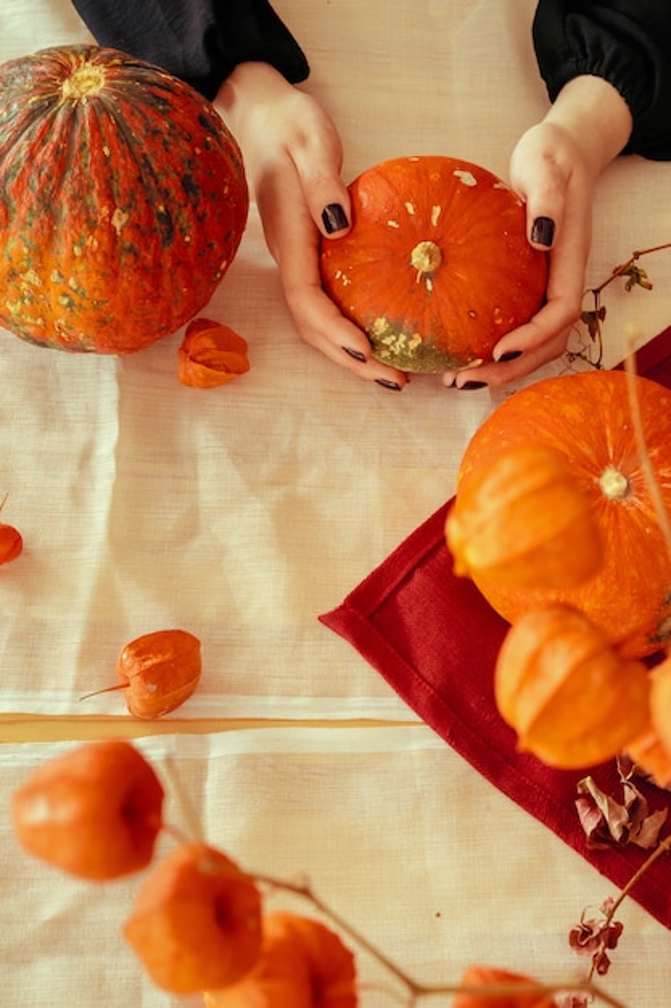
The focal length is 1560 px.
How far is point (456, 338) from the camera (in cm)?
88.8
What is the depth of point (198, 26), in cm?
98.0
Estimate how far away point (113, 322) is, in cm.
86.1
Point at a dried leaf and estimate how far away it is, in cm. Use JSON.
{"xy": [618, 813], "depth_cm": 82.4}
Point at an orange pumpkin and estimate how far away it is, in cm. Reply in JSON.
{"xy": [433, 263], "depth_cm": 87.2}
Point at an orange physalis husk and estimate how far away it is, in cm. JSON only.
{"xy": [568, 689], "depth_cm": 51.9}
